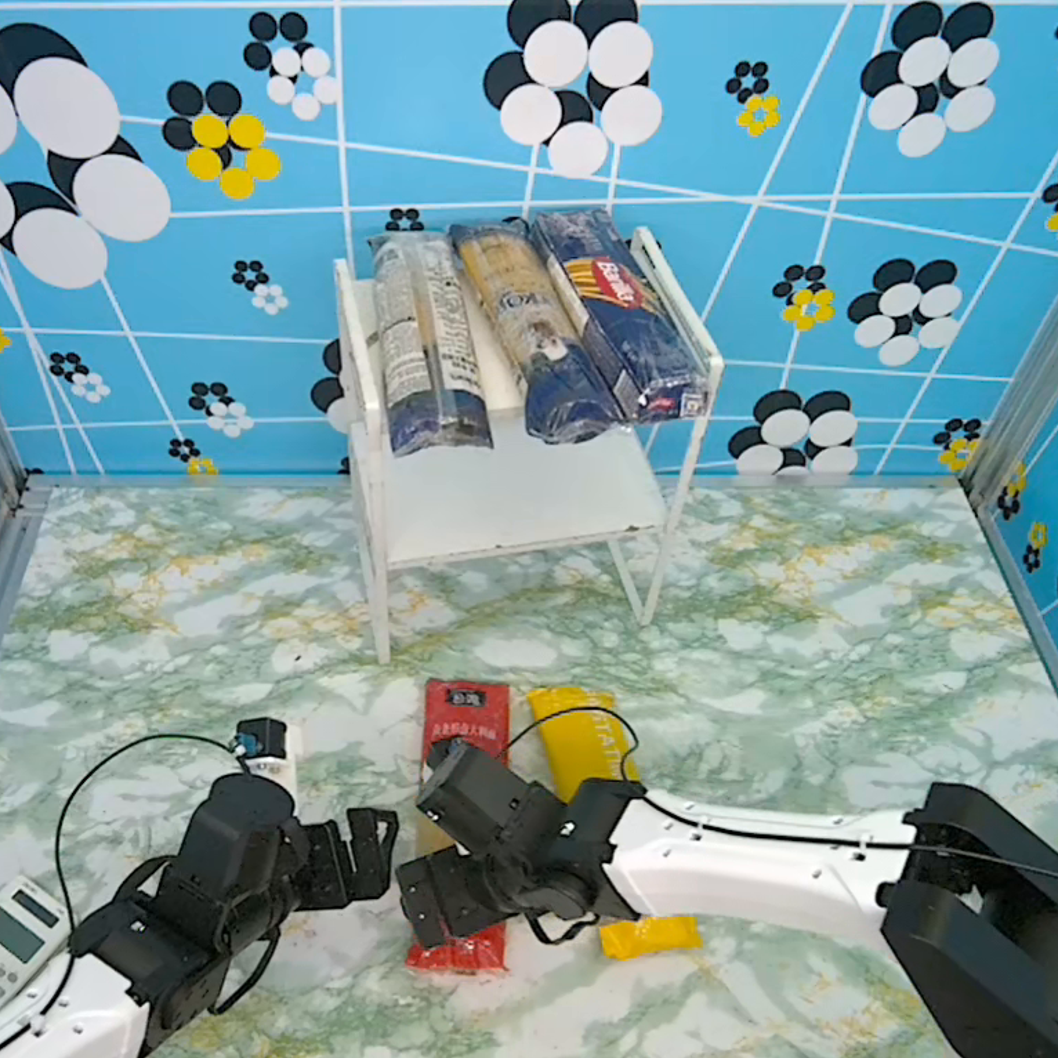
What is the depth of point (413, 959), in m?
0.851
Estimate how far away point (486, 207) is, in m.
0.998
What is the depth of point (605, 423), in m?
0.772
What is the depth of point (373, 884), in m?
0.758
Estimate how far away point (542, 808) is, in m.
0.691
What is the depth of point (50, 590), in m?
1.127
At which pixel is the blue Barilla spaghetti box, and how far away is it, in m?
(620, 303), 0.831 m
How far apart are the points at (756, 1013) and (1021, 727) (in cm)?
42.0
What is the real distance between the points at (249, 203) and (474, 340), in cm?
30.6
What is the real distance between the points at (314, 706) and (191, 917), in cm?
39.8
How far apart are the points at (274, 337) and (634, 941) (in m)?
0.694
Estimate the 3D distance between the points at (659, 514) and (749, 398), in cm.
30.1
